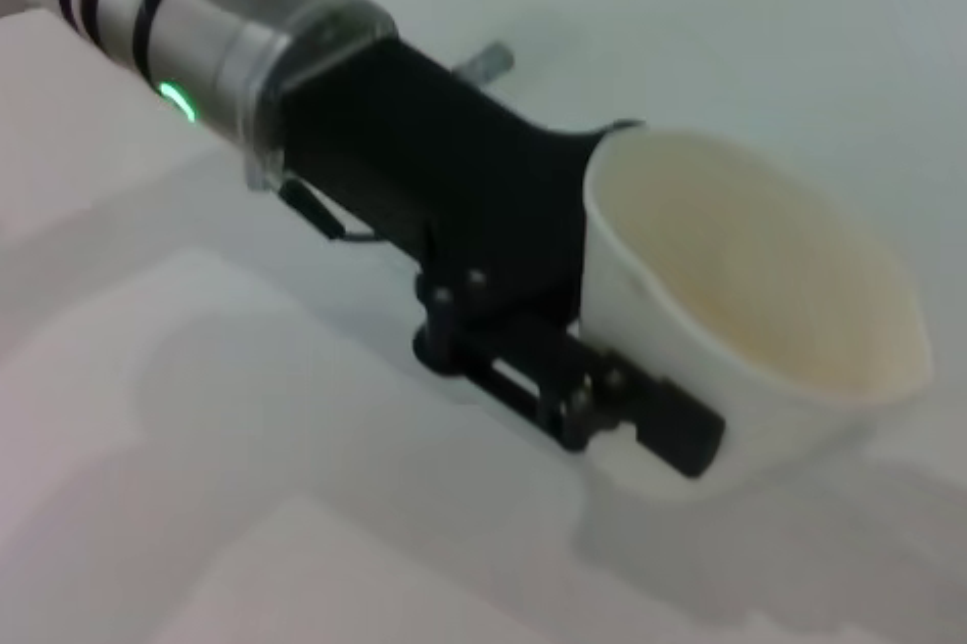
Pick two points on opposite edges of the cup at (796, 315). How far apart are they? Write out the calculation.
Actual size ≈ 8.6 cm
Edges: (583, 315), (923, 315)
Apparent size = 923 - 583 = 340 px
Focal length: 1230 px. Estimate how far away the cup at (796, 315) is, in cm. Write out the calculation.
Distance = focal length * actual size / apparent size = 1230 * 8.6 / 340 = 31.1 cm
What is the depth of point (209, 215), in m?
0.546
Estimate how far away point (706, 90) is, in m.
0.578
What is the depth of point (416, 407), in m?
0.440
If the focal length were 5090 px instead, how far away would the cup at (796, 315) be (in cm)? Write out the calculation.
Distance = focal length * actual size / apparent size = 5090 * 8.6 / 340 = 128.7 cm
